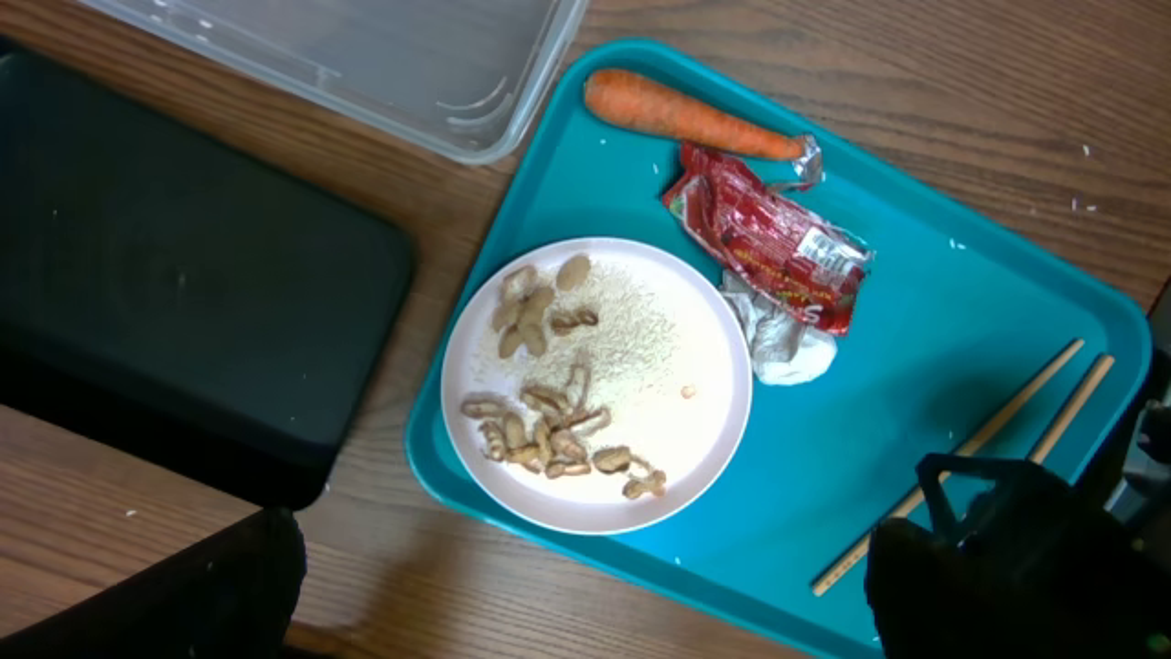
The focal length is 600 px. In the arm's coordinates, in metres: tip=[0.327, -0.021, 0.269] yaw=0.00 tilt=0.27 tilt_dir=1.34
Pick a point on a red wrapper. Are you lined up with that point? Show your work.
Red wrapper: at (771, 238)
Where the gripper would land: (558, 300)
Error right in the picture ≈ 0.123 m
Error up in the picture ≈ 0.037 m
Picture right, in the arm's axes = (cos(yaw), sin(yaw)) = (cos(0.00), sin(0.00)) = (1.000, 0.000)
Picture up, in the arm's axes = (-sin(yaw), cos(yaw)) = (0.000, 1.000)
Move = error right * picture right + error up * picture up = 0.123 * (1.000, 0.000) + 0.037 * (0.000, 1.000) = (0.123, 0.037) m
Target = tip + move = (0.327, -0.021) + (0.123, 0.037) = (0.450, 0.016) m
Length of the move = sqrt(0.123^2 + 0.037^2) = 0.128 m
Lined up (within 0.02 m)? 0.128 >= 0.02, so no
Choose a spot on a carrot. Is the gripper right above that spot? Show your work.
Carrot: at (632, 101)
Where the gripper would land: (558, 300)
Error right in the picture ≈ 0.039 m
Error up in the picture ≈ 0.110 m
Picture right, in the arm's axes = (cos(yaw), sin(yaw)) = (cos(0.00), sin(0.00)) = (1.000, 0.000)
Picture up, in the arm's axes = (-sin(yaw), cos(yaw)) = (0.000, 1.000)
Move = error right * picture right + error up * picture up = 0.039 * (1.000, 0.000) + 0.110 * (0.000, 1.000) = (0.039, 0.110) m
Target = tip + move = (0.327, -0.021) + (0.039, 0.110) = (0.366, 0.089) m
Length of the move = sqrt(0.039^2 + 0.110^2) = 0.117 m
Lined up (within 0.02 m)? 0.117 >= 0.02, so no
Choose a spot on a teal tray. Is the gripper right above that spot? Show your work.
Teal tray: at (977, 304)
Where the gripper would land: (558, 300)
Error right in the picture ≈ 0.267 m
Error up in the picture ≈ -0.004 m
Picture right, in the arm's axes = (cos(yaw), sin(yaw)) = (cos(0.00), sin(0.00)) = (1.000, 0.000)
Picture up, in the arm's axes = (-sin(yaw), cos(yaw)) = (0.000, 1.000)
Move = error right * picture right + error up * picture up = 0.267 * (1.000, 0.000) + (-0.004) * (0.000, 1.000) = (0.267, -0.004) m
Target = tip + move = (0.327, -0.021) + (0.267, -0.004) = (0.594, -0.025) m
Length of the move = sqrt(0.267^2 + (-0.004)^2) = 0.267 m
Lined up (within 0.02 m)? 0.267 >= 0.02, so no
